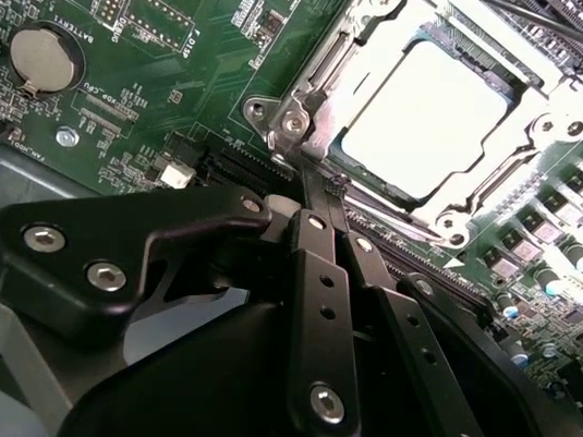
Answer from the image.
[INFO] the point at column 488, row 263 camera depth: 0.18 m
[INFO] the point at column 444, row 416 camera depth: 0.07 m
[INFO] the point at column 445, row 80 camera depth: 0.13 m
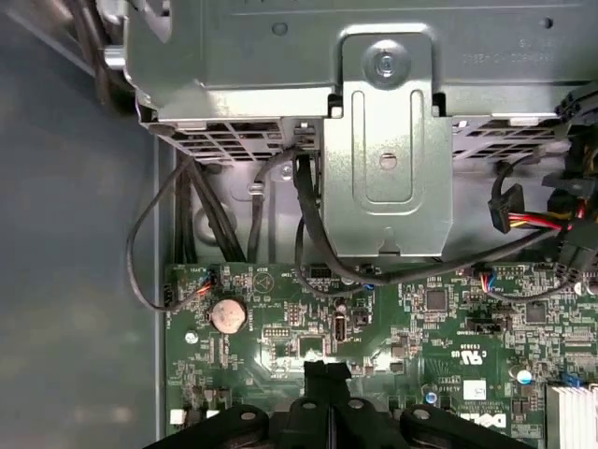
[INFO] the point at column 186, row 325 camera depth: 0.22 m
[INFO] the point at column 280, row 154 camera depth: 0.20 m
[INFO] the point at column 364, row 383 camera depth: 0.22 m
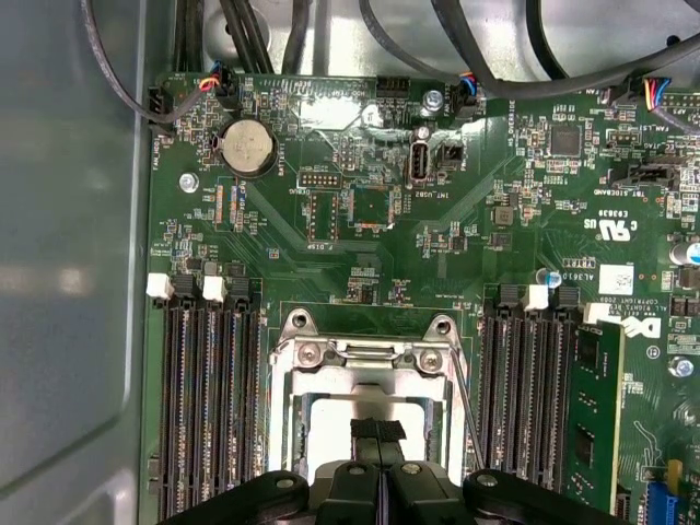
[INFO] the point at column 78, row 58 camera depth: 0.13 m
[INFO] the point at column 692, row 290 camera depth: 0.17 m
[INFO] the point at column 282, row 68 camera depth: 0.18 m
